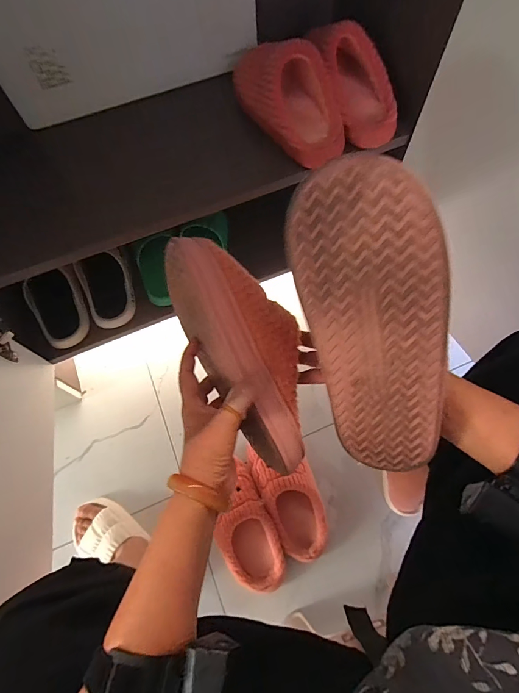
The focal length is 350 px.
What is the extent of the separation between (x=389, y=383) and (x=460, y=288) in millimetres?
413

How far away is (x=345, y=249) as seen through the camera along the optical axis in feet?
0.833

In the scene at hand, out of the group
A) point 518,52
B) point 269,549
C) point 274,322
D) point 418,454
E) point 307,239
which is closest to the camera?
point 307,239

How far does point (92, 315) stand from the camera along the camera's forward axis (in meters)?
0.680

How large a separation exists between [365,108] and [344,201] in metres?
0.383

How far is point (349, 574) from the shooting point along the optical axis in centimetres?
64.9

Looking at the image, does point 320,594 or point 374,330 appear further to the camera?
point 320,594

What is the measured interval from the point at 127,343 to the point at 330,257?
686mm

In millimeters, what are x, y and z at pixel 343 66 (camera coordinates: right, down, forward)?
(125, -414, 516)

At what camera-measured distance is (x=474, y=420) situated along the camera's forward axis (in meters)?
0.298

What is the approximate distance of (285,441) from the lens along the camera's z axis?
34.0 centimetres

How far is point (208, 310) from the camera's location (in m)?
0.329

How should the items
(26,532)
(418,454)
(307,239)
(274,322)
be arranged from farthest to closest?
1. (26,532)
2. (274,322)
3. (418,454)
4. (307,239)

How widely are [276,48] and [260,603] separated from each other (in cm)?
89.8

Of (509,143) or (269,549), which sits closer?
(509,143)

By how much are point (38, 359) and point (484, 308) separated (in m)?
0.770

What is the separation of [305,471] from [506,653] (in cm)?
44.5

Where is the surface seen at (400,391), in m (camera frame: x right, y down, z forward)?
(0.116, 0.037, 0.287)

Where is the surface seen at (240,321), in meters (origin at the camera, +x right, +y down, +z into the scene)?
(-0.019, -0.024, 0.337)

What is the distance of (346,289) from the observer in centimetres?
26.7

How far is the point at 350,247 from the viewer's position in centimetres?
25.2

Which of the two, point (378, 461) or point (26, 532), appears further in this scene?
point (26, 532)

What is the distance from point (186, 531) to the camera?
27.3 centimetres
